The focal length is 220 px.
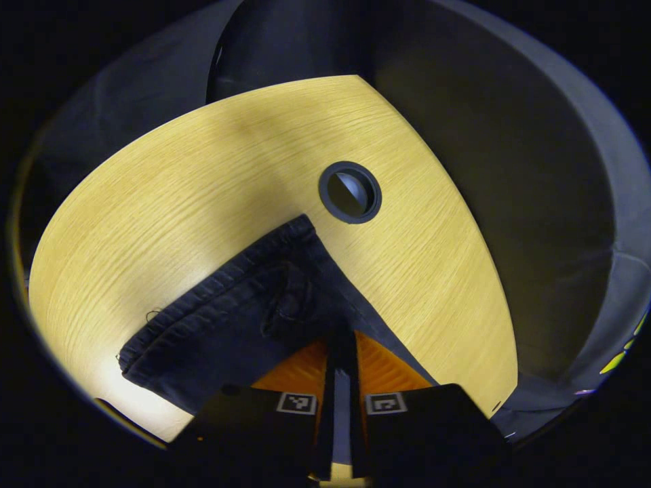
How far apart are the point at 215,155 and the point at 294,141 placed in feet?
0.237

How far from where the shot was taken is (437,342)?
21.4cm

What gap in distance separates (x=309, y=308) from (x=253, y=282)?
47 mm

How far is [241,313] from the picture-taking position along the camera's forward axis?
13.8cm

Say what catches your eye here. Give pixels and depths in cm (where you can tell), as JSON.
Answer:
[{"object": "round cable grommet", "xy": [350, 192]}, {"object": "pale wood-grain office tabletop", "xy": [187, 203], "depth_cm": 13.8}, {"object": "jeans", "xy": [241, 312], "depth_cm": 13.8}]

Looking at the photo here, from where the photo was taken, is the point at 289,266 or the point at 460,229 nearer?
the point at 289,266

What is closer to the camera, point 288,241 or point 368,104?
point 288,241

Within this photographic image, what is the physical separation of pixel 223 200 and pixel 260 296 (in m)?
0.085

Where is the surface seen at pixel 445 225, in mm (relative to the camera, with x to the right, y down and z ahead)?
(148, -27, 238)

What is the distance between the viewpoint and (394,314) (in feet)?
0.637

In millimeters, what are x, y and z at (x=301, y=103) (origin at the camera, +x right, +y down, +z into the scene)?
(-31, -171, 187)

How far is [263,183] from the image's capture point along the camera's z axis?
0.164m

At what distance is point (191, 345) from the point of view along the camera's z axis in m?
0.118

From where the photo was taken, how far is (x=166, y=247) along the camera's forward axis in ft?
0.423

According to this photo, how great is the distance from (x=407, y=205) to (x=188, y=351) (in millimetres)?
253

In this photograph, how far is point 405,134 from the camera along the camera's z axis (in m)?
0.235

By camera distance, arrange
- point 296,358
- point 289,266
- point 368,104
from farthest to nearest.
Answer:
point 368,104 > point 289,266 > point 296,358

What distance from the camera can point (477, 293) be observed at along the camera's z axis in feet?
0.827
